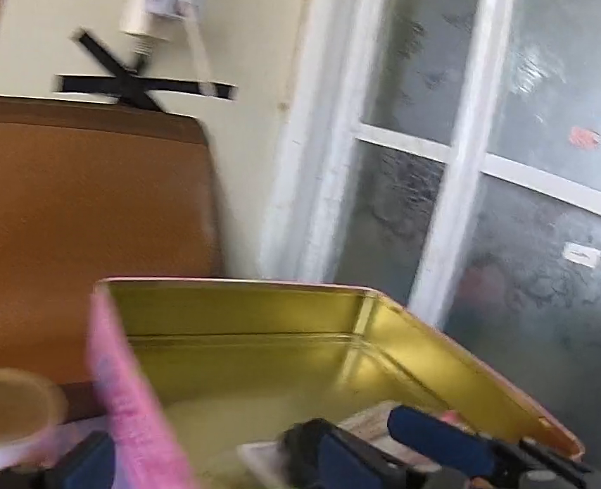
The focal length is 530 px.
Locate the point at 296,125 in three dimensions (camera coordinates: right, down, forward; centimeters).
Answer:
(-0.3, -16.5, 71.9)

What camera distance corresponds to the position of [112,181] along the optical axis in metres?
0.518

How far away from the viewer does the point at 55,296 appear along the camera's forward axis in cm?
47.8

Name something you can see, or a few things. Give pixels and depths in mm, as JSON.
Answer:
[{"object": "pink tin", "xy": [142, 435], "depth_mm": 280}]

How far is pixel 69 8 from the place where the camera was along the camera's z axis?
1.523ft

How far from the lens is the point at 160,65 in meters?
0.562

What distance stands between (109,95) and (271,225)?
311mm

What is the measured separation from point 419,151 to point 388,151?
4.9cm

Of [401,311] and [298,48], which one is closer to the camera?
[401,311]

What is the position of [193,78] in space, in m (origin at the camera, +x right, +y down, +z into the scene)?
(-0.123, -0.202, 0.599)

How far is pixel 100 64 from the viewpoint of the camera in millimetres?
508

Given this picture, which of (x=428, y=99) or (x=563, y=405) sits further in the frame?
(x=428, y=99)

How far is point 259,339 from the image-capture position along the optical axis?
1.729 ft

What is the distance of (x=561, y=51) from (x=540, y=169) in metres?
0.135

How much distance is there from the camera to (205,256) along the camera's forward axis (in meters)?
0.619

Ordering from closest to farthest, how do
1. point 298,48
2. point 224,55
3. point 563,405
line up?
point 563,405, point 224,55, point 298,48

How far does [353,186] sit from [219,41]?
0.869ft

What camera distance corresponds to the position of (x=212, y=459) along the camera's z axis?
0.336m
